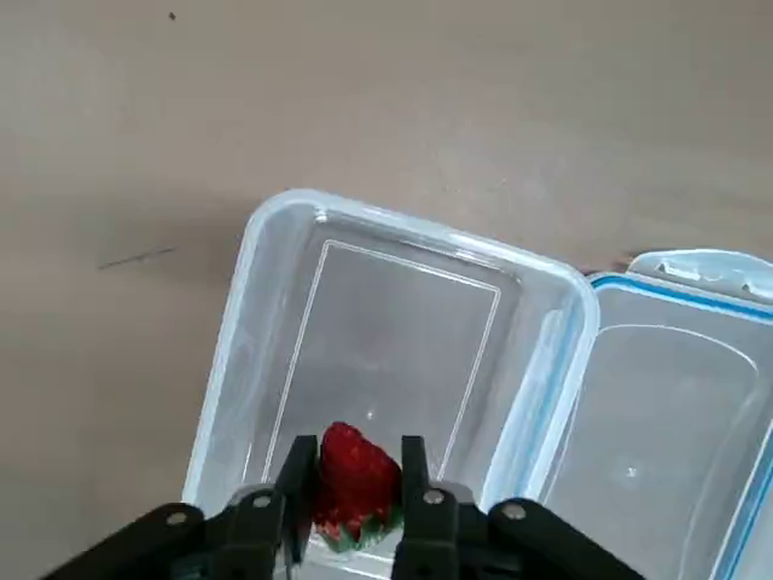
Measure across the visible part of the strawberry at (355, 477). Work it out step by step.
Actual span ≈ 3.6 cm
Opposite edges: (354, 426), (358, 549)
Span in pixels = √((358 - 354)² + (549 - 426)²) = 123 px
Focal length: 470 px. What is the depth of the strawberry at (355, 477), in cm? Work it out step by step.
Depth = focal length · actual span / span in pixels = 470 · 3.6 / 123 = 13.8 cm
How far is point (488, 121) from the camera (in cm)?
21.6
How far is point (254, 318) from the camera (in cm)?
20.9
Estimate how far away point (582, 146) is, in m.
0.22
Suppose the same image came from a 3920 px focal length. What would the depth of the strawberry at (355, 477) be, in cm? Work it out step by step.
Depth = focal length · actual span / span in pixels = 3920 · 3.6 / 123 = 114.7 cm
